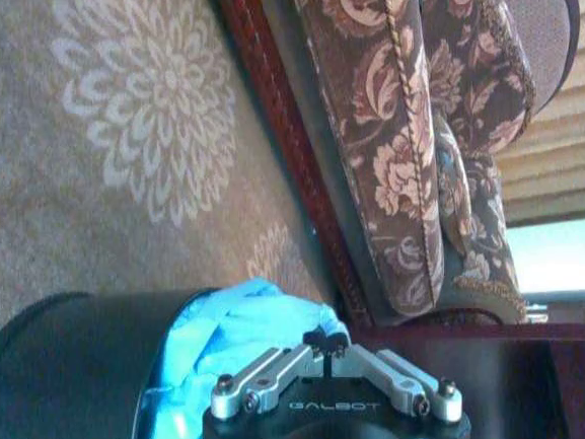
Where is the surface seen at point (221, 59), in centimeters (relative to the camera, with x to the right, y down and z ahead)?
(-17.3, -29.5, 82.6)

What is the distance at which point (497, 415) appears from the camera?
1.891ft

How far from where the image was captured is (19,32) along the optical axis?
455 mm

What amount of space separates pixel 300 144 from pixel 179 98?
33.2 cm

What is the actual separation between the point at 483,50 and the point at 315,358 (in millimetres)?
1414

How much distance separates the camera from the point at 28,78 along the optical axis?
46.0 cm

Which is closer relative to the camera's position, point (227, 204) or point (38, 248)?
point (38, 248)

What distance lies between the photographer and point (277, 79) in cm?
80.8

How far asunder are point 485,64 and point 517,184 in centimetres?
187.5

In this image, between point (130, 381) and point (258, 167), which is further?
point (258, 167)

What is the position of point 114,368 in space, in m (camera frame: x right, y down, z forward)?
(-0.166, 0.104, 0.311)

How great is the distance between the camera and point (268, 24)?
743 millimetres

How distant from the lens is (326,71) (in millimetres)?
687

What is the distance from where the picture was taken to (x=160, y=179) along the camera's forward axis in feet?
2.106

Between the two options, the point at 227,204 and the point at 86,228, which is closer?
the point at 86,228

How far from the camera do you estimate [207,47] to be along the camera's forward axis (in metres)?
0.783

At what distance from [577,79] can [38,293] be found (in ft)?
9.412

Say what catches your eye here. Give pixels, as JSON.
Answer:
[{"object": "bag", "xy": [244, 338]}]
